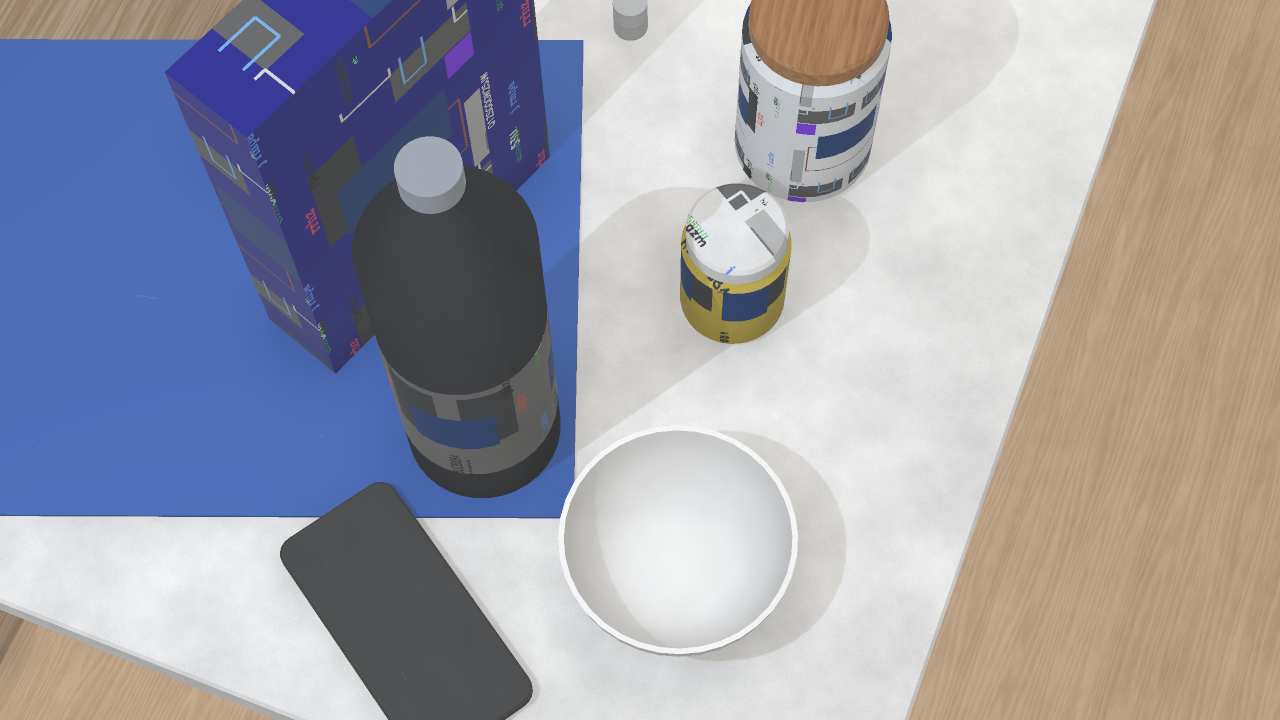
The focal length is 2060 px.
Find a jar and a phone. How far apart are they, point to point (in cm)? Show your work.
Jar: pixel (810, 93), depth ≈ 112.1 cm
Phone: pixel (403, 613), depth ≈ 113.1 cm
Gap across the image ≈ 36.1 cm
Depth gap = 113.1 − 112.1 = 1.0 cm
Straight-line distance = √(gap across the image² + depth gap²) = √(36.1² + 1.0²) = 36.1 cm
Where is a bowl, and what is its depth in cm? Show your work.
Position in the image: (678, 540)
Edges: (595, 457), (760, 622)
Apparent span = √((760 − 595)² + (622 − 457)²) = 233 px
Physical span ≈ 12.6 cm
Depth = focal length × physical span ÷ apparent span = 2060 × 12.6 ÷ 233 = 111.4 cm
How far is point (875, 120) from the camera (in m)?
1.195
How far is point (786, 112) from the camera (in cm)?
114.3
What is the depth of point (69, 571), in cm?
115.4
